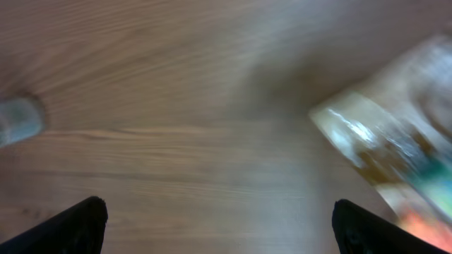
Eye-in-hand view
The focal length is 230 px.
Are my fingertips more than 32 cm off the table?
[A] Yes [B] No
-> B
